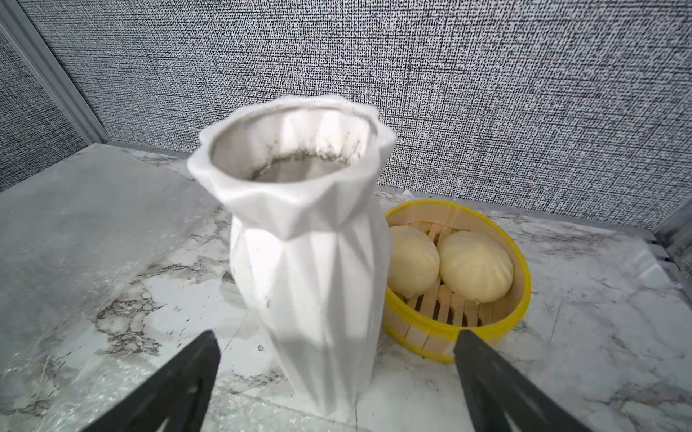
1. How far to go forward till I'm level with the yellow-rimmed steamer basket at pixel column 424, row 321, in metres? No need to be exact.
0.09
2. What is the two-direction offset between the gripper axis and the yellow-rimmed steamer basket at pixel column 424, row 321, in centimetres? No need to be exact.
right: 8, then down: 9
